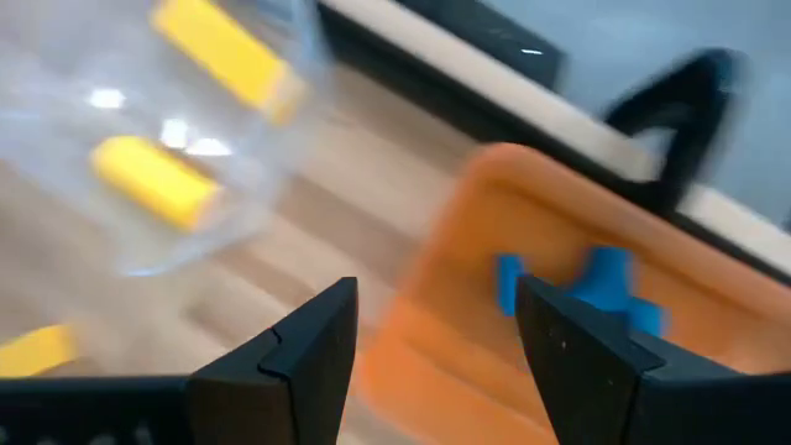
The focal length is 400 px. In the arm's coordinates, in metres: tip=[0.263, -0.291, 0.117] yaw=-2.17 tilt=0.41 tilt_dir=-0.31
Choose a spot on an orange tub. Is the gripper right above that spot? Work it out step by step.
Orange tub: pixel (446, 383)
Going straight down, the gripper lands at: (447, 262)
Gap right in the picture ≈ -0.001 m
Gap up in the picture ≈ -0.072 m
Picture right, in the arm's axes = (cos(yaw), sin(yaw)) = (cos(-2.17), sin(-2.17)) = (-0.564, -0.826)
Picture up, in the arm's axes = (-sin(yaw), cos(yaw)) = (0.826, -0.564)
Move = gap right × picture right + gap up × picture up = -0.001 × (-0.564, -0.826) + (-0.072) × (0.826, -0.564) = (-0.059, 0.041) m
Target = tip + move = (0.263, -0.291) + (-0.059, 0.041) = (0.204, -0.250) m
Distance to move = √((-0.059)² + 0.041²) = 0.072 m
Lined up (within 0.02 m)? 0.072 ≥ 0.02, so no
